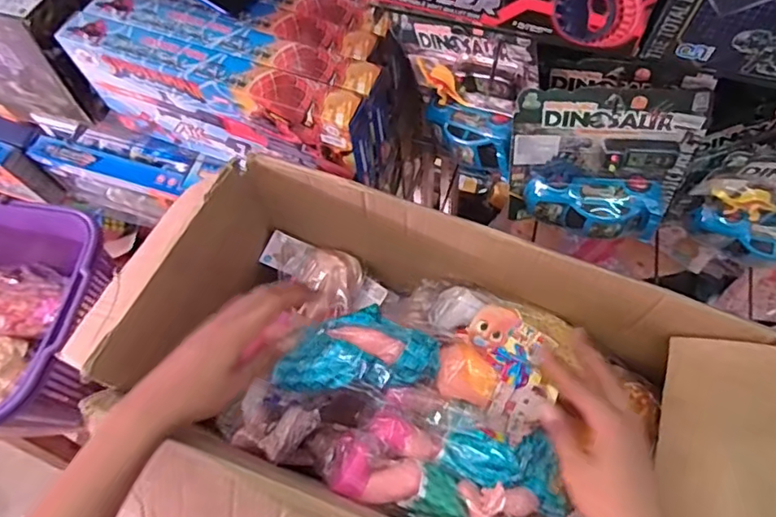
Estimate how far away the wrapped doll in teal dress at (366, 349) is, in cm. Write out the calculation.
Opposite edges: (272, 369), (439, 360)
Actual size ~ 18.6 cm
Apparent size = sqrt((439 - 272)**2 + (369 - 360)**2) = 167 px
Focal length ~ 550 px
Depth = focal length * actual size / apparent size = 550 * 18.6 / 167 = 61.3 cm
